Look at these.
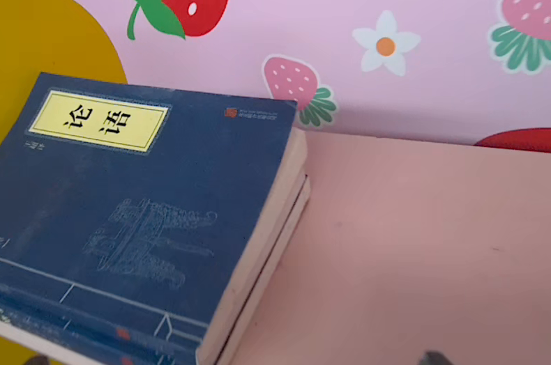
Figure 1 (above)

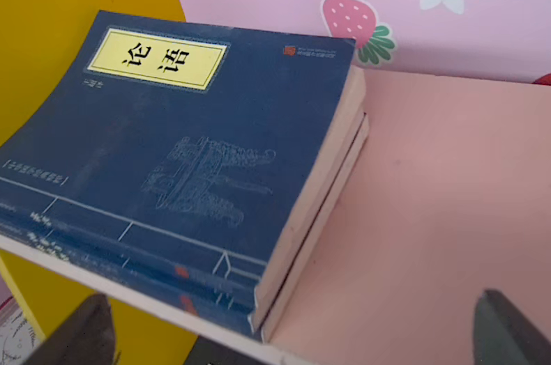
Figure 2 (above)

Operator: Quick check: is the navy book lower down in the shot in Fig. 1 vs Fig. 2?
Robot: yes
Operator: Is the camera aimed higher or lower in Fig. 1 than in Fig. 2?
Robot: higher
